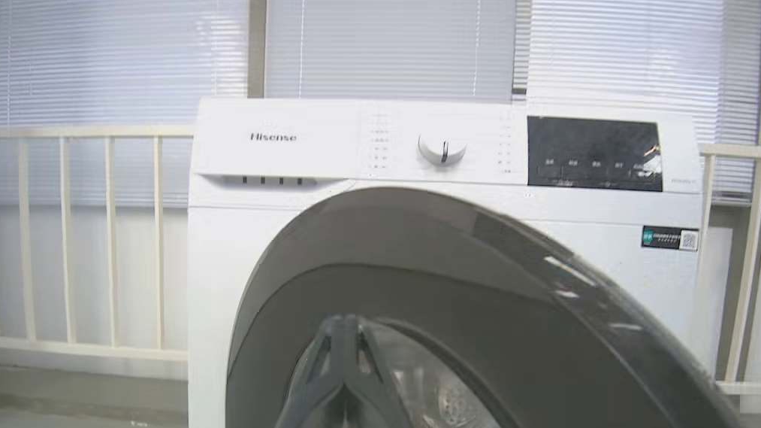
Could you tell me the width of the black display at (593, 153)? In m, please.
Around 0.075 m, I'd say.
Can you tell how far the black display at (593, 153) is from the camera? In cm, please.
38.9 cm from the camera.
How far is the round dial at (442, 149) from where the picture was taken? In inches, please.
15.3 in, roughly.
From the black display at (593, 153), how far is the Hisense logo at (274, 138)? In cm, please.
It comes to 34.5 cm.
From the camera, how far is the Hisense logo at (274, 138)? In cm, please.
I'd say 41.0 cm.
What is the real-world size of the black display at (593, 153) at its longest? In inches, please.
Maybe 5.6 in.
